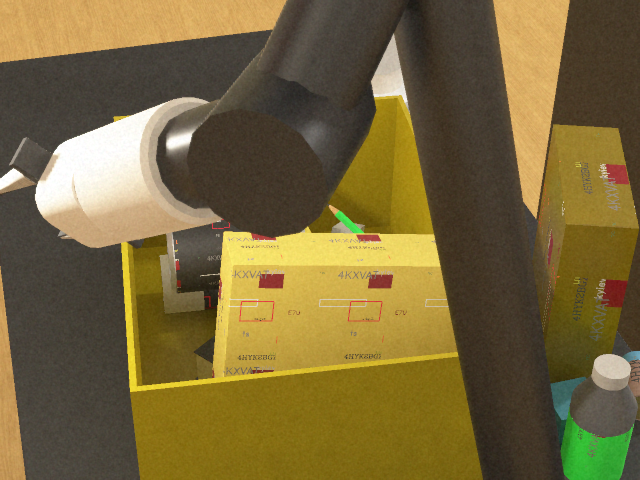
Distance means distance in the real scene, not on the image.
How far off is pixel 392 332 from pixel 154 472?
22.8 cm

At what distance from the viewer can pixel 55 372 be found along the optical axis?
1.16 m

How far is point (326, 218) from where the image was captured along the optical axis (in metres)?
1.33

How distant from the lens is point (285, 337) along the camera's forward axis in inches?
38.80

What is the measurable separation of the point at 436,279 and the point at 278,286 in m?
0.13

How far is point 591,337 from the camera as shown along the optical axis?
107.3 cm

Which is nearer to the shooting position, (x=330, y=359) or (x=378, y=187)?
(x=330, y=359)

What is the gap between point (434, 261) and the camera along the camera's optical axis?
99.0 centimetres

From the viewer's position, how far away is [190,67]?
1.64 metres

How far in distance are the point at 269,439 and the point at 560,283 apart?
29.2 cm

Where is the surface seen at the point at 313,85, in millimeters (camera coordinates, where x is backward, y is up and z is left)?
(-502, 65, 3)

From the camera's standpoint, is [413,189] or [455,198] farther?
[413,189]

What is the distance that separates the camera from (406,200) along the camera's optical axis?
124.9 centimetres

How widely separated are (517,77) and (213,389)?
7.789 feet

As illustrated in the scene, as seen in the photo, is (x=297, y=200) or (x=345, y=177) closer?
(x=297, y=200)

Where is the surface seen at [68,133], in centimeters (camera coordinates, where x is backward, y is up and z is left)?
(-149.8, 13.4, 31.7)

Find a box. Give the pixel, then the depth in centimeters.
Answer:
(583, 247), 101.3 centimeters

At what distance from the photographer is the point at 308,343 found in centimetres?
99.3
